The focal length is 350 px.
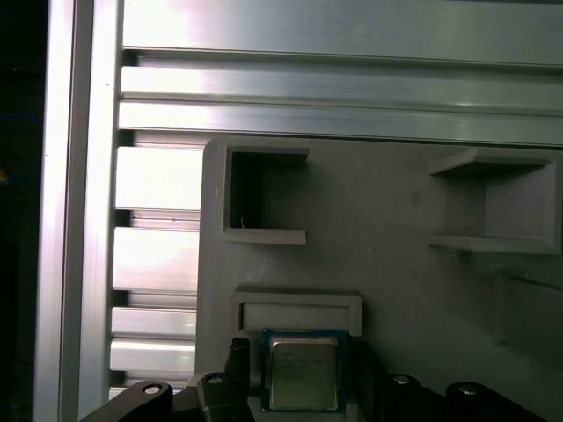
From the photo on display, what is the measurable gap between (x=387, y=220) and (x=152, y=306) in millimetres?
123

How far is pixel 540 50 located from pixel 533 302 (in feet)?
0.408

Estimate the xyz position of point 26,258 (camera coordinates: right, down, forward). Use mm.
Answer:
(-753, 126, 1015)

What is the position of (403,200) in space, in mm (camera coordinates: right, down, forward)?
(58, -7, 165)

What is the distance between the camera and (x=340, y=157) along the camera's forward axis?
0.165 m

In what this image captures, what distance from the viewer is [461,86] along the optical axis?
0.565ft

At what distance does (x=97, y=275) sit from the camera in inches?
6.74

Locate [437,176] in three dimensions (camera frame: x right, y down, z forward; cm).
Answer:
(7.4, -1.9, 16.5)

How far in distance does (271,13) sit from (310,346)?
0.160 m

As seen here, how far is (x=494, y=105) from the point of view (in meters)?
0.172

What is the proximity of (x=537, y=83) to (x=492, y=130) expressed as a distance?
33 millimetres

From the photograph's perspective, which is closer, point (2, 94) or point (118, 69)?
point (118, 69)

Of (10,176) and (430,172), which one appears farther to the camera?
(10,176)

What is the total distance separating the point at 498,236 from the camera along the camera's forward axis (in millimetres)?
153

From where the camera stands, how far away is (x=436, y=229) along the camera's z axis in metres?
0.164

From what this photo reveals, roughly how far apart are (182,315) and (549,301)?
15.9 cm

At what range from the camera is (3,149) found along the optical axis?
1.019m

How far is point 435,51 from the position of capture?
17.1cm

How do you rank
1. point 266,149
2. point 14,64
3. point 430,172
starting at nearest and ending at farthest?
point 266,149, point 430,172, point 14,64

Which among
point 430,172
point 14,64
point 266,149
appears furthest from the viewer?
point 14,64

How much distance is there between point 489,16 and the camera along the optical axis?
0.563 ft

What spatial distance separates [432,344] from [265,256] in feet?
0.295

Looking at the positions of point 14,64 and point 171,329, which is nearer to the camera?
point 171,329
